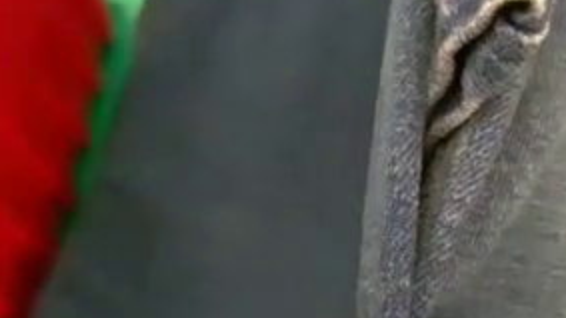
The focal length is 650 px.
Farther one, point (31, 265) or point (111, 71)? Farther: point (111, 71)
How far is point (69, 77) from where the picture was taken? Somewhere near 10.9 inches.
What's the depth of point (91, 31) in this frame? Estimated at 11.8 inches.
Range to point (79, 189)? Maybe 11.4 inches.
